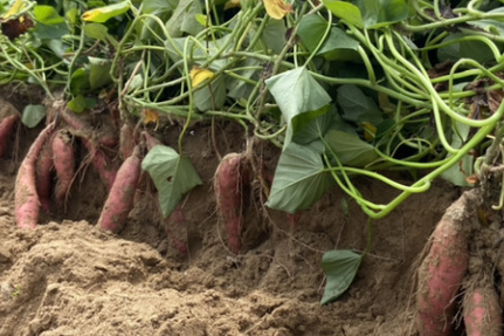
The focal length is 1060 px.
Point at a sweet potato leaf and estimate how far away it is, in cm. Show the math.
Pixel: (298, 178)
Endpoints: (284, 211), (316, 141)
Size in pixels = sqrt((316 - 284)**2 + (211 - 141)**2) = 77 px
Actual size ~ 9.8 cm
Depth = focal length * actual size / size in pixels = 1060 * 9.8 / 77 = 134.9 cm
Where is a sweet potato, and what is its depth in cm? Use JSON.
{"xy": [443, 275], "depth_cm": 122.9}
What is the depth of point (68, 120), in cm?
176.2
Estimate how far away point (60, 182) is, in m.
1.764
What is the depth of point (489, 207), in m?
1.221
